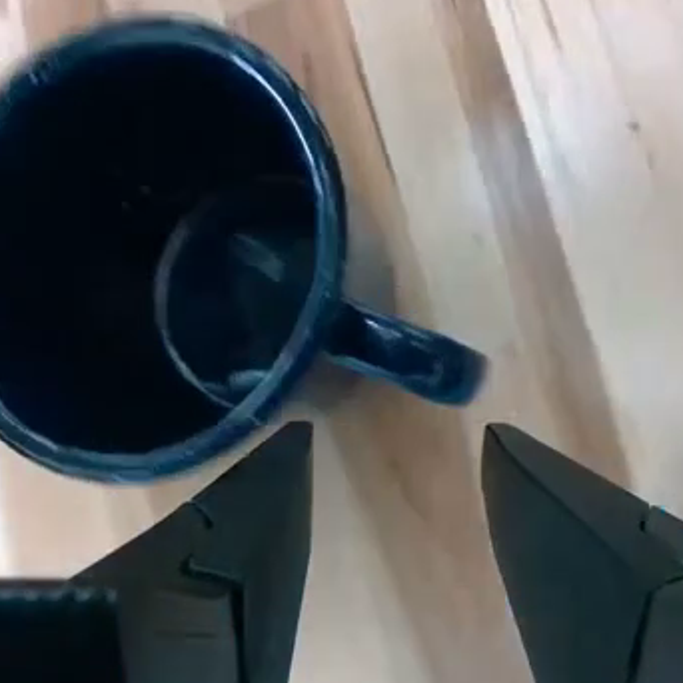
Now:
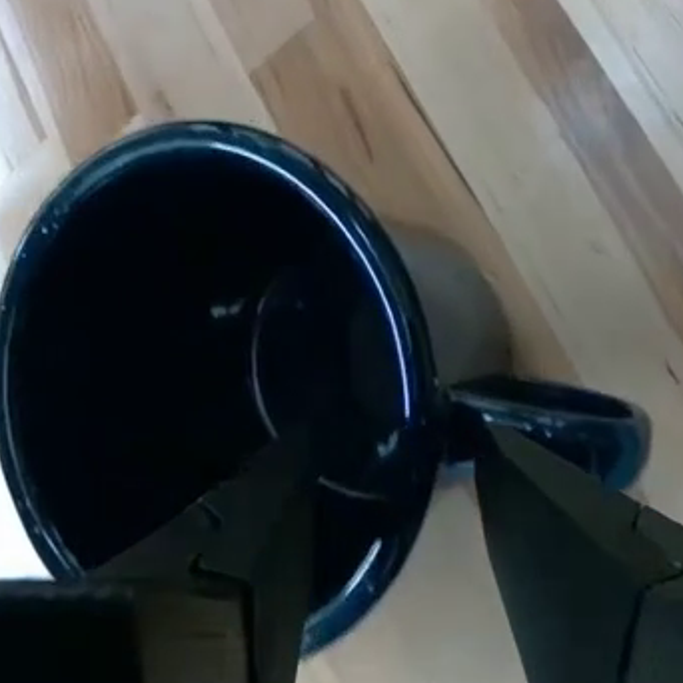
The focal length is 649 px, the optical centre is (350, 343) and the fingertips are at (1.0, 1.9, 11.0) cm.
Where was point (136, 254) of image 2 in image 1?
[103, 128]
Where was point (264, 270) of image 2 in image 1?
[203, 181]
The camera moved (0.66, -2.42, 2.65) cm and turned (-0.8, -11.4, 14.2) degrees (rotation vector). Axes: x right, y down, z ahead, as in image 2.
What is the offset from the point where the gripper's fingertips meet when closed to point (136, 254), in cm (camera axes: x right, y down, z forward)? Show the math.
In image 1: (103, 128)
Lens distortion: small
With the camera's turn undone = (103, 128) rotated by (0.8, 11.4, -14.2) degrees = (198, 179)
Disparity in y = 179 − 254 = -75 px
Pixels from centre = 179 − 343 = -164 px
Depth = (focal length × move down − pixels from centre × move ahead) / disparity = (649 × (-2.42) − (-164) × 2.65) / (-75) = (-1570.58 − (-434.6)) / (-75) = -1135.98 / (-75) = 15.1 cm
Right of the camera = (x − centre x) × depth / focal length = (136 − 350) × 15.1 / 649 = -5.0 cm
Down from the camera = (y − centre y) × depth / focal length = (254 − 343) × 15.1 / 649 = -2.1 cm
Offset = (right, down, depth) − fingertips = (-5.0, -2.1, 15.1) − (1.0, 1.9, 11.0) = (-6.0, -4.0, 4.1) cm
Is that point where the fingertips would close? no
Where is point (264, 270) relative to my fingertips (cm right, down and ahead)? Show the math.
In image 1: (203, 181)
Lens distortion: small
With the camera's turn undone = (203, 181) rotated by (0.8, 11.4, -14.2) degrees = (298, 201)
Disparity in y = 201 − 270 = -69 px
Pixels from centre = 201 − 343 = -142 px
Depth = (focal length × move down − pixels from centre × move ahead) / disparity = (649 × (-2.42) − (-142) × 2.65) / (-69) = (-1570.58 − (-376.3)) / (-69) = -1194.28 / (-69) = 17.3 cm
Right of the camera = (x − centre x) × depth / focal length = (264 − 350) × 17.3 / 649 = -2.3 cm
Down from the camera = (y − centre y) × depth / focal length = (270 − 343) × 17.3 / 649 = -1.9 cm
Offset = (right, down, depth) − fingertips = (-2.3, -1.9, 17.3) − (1.0, 1.9, 11.0) = (-3.3, -3.8, 6.3) cm
Is that point where the fingertips would close? no
